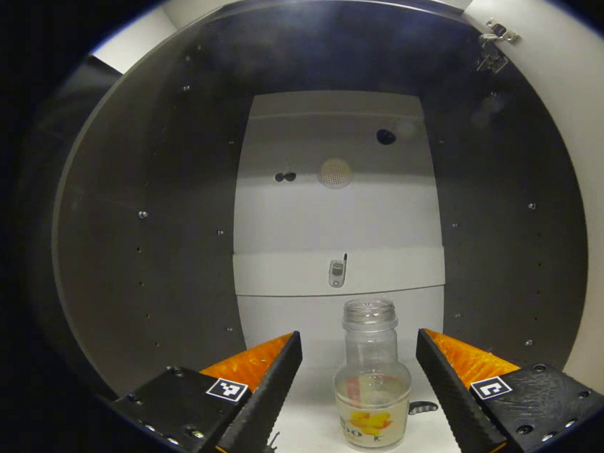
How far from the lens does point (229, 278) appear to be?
0.34 meters

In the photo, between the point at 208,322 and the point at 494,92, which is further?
the point at 208,322

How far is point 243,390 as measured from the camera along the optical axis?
0.232ft

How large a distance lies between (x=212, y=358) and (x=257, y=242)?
0.21m

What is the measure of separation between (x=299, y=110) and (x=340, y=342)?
0.47 metres

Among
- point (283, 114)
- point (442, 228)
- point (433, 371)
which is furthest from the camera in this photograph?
point (283, 114)

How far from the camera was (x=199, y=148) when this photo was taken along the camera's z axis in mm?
251

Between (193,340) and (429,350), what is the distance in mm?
230

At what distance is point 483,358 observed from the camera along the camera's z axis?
0.07 metres

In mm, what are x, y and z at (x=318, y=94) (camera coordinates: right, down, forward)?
(14, -302, 398)

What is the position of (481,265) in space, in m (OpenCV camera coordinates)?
(0.210, 0.053, 0.210)

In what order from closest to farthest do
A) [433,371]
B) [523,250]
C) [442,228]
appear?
[433,371], [523,250], [442,228]

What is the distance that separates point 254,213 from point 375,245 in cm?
20.1

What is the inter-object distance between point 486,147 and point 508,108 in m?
0.07

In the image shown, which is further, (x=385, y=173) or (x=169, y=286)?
(x=385, y=173)

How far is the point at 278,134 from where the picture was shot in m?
0.39

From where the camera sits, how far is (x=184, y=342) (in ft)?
0.62

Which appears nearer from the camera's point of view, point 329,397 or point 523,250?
point 523,250

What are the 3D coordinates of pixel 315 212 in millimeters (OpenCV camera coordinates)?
(21, -25, 359)

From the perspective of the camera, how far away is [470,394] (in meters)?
0.05

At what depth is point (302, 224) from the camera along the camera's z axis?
1.176 feet

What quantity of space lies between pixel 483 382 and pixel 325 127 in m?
0.43

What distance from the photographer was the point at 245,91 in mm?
362
